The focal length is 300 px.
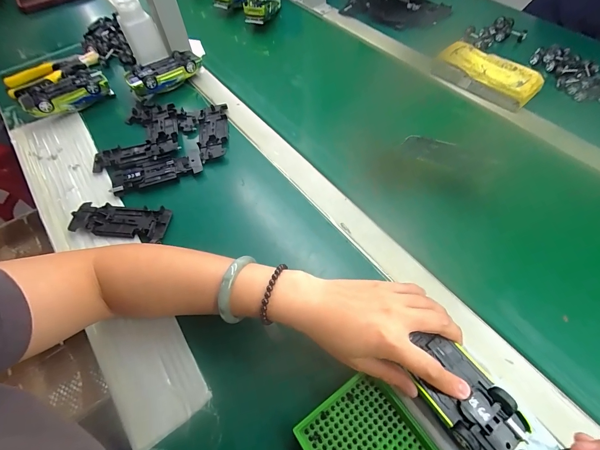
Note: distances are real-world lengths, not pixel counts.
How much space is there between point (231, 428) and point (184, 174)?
0.322 meters

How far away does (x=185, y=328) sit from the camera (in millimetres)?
316

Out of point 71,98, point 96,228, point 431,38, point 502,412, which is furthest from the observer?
point 431,38

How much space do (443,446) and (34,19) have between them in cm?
110.3

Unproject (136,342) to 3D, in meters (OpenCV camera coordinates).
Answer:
(-0.179, 0.128, 0.326)

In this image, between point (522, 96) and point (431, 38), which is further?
point (431, 38)

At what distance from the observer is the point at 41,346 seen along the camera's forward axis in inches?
9.74

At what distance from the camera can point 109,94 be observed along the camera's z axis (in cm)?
53.1

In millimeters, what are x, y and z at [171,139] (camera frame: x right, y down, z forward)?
(-192, -129, 447)

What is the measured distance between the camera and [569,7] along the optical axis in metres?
0.617

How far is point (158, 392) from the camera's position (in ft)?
0.978

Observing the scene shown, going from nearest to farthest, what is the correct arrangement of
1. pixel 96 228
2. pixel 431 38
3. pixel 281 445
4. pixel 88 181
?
1. pixel 281 445
2. pixel 96 228
3. pixel 88 181
4. pixel 431 38

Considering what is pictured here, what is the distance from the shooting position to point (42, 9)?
722mm

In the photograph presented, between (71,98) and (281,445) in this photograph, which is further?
(71,98)

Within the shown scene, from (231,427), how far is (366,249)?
23.7 cm

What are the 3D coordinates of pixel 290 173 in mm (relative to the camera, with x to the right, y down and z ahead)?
(-13, -75, 438)

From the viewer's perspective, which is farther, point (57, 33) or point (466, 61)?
point (57, 33)

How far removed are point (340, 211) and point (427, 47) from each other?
23.63 inches

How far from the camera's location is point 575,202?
1.283 ft

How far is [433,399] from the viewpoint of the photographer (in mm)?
242

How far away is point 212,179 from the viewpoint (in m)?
0.435

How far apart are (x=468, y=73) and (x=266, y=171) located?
379mm

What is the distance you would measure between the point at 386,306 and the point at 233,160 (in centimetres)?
31.3
